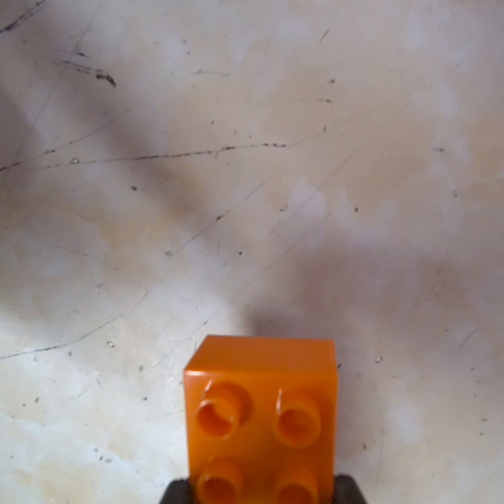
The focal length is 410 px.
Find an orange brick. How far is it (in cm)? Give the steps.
Pixel: (260, 384)
Endpoints: (189, 459), (332, 464)
Size in the image = sqrt((332 - 189)^2 + (464 - 459)^2) = 143 px
True size ≈ 3.0 cm
Depth = focal length * true size / size in the image = 410 * 3.0 / 143 = 8.6 cm
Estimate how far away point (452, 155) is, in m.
0.128
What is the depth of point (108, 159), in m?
0.126
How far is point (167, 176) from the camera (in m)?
0.128
